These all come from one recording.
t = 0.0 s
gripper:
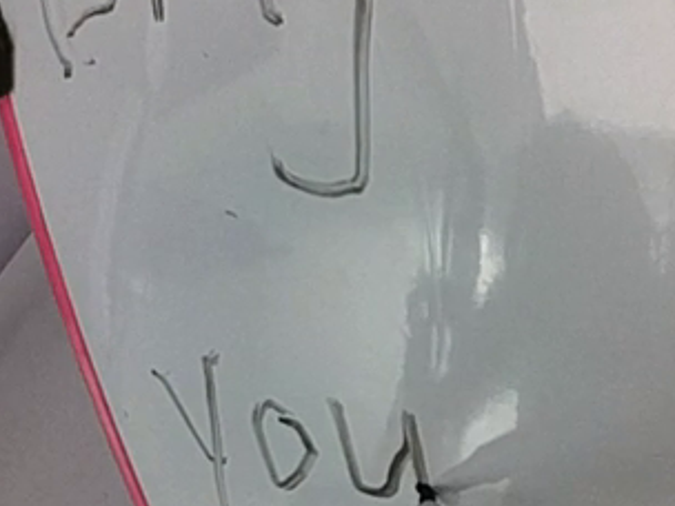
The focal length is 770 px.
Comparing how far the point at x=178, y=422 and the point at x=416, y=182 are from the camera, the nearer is the point at x=416, y=182.
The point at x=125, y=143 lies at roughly 15.9 cm from the camera.
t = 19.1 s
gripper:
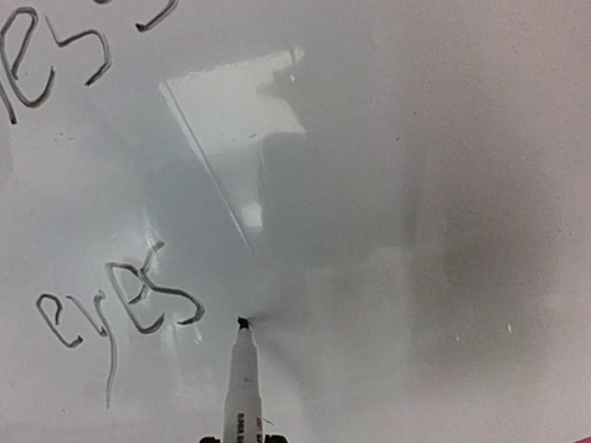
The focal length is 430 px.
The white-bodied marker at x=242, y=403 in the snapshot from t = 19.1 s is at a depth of 10.2 cm.
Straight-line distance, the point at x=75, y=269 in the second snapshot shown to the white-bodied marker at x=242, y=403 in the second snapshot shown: 8.9 cm.
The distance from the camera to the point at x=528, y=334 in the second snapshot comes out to 14.0 cm.
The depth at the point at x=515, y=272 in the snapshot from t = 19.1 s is 13.1 cm.
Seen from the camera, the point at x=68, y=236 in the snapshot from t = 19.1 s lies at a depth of 14.2 cm.
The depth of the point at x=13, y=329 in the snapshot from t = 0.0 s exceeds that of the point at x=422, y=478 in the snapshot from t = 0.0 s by 38.1 cm.
